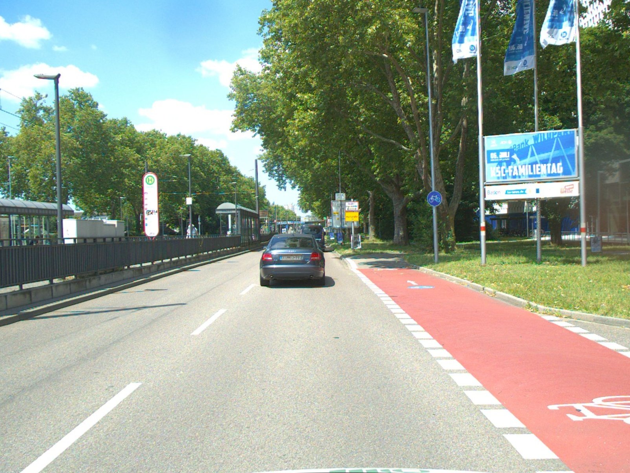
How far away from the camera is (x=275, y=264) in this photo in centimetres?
1684

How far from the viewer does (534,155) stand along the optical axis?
21.0 meters

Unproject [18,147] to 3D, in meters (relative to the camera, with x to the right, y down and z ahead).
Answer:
(-32.71, -9.42, 71.94)

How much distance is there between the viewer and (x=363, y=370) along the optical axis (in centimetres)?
701

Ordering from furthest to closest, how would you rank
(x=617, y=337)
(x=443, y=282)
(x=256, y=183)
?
(x=256, y=183) → (x=443, y=282) → (x=617, y=337)

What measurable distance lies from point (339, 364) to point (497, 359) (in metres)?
1.88

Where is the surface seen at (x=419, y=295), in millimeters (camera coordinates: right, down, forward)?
(2466, 1319, 14877)

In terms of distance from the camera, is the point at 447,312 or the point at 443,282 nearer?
the point at 447,312

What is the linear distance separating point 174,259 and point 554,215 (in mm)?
35867

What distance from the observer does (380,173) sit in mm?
45192

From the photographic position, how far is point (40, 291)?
13.2 metres

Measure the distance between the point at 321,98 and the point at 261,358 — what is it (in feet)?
82.8

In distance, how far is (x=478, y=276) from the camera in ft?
58.4

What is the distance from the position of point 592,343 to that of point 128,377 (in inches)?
235

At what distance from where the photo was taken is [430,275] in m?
21.2

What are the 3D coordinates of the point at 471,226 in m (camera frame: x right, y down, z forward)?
(18.43, -1.13, 74.32)

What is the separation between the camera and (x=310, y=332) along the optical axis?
9.60 m

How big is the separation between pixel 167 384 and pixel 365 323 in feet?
15.1

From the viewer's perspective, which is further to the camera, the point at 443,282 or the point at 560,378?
the point at 443,282

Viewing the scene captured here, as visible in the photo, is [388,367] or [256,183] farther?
[256,183]

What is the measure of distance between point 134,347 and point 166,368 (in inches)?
61.8

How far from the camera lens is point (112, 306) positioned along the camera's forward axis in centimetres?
1334

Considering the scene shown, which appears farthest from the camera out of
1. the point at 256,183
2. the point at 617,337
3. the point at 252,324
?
the point at 256,183
